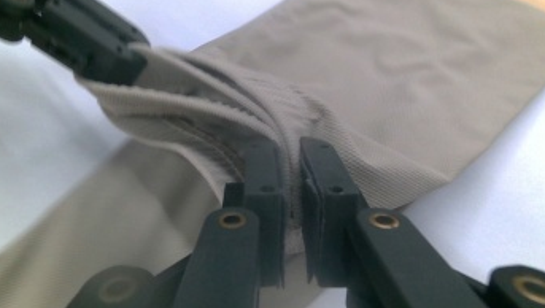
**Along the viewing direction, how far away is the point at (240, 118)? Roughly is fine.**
5 inches.

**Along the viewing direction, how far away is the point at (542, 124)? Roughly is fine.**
8 inches.

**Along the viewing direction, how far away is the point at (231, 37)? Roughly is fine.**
9 inches.

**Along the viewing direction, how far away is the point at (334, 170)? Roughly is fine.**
3 inches.

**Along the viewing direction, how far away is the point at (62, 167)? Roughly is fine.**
7 inches.

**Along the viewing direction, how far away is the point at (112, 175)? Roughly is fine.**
7 inches.

